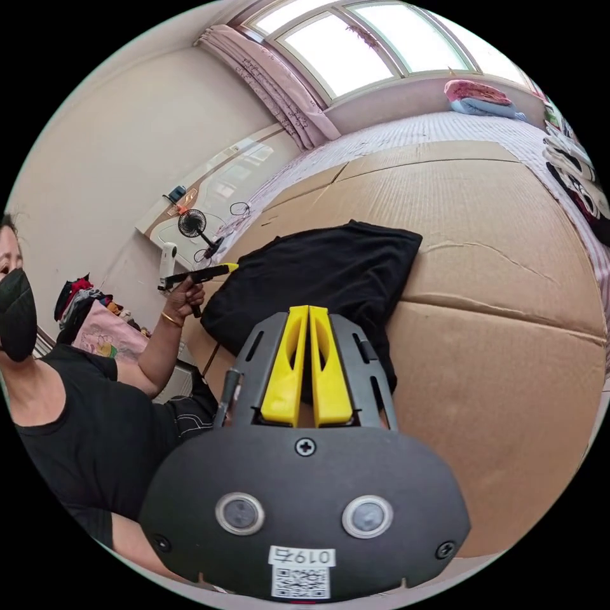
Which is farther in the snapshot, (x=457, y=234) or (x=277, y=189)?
(x=277, y=189)

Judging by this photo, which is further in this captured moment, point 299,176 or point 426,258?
point 299,176

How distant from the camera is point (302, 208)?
2.615 ft

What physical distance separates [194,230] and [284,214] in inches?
40.15

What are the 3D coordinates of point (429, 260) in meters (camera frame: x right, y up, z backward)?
(0.225, 0.092, -0.279)

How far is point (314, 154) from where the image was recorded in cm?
190.5

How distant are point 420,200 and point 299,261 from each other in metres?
0.39

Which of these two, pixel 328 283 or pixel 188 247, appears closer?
pixel 328 283

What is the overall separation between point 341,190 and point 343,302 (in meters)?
0.65

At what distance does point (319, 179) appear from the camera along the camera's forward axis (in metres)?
0.98

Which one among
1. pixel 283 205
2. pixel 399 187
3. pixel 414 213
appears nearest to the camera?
pixel 414 213

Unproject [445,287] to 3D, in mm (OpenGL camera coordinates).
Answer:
(225, 38, -239)

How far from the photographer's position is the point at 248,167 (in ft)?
6.35

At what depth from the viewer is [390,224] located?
1.280 feet

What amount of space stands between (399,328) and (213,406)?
0.56 m

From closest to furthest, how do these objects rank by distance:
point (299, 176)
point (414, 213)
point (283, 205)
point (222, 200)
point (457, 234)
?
point (457, 234) < point (414, 213) < point (283, 205) < point (299, 176) < point (222, 200)

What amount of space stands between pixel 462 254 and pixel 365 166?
82.3 centimetres

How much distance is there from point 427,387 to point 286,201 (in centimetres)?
125.5

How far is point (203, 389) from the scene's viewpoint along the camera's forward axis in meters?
0.52

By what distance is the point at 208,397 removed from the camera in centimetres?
49.3

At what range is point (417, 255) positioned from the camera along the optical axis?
299 mm

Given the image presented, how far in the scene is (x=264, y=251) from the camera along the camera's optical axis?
667 mm

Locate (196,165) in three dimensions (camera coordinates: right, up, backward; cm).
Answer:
(-138.1, 180.0, -151.7)
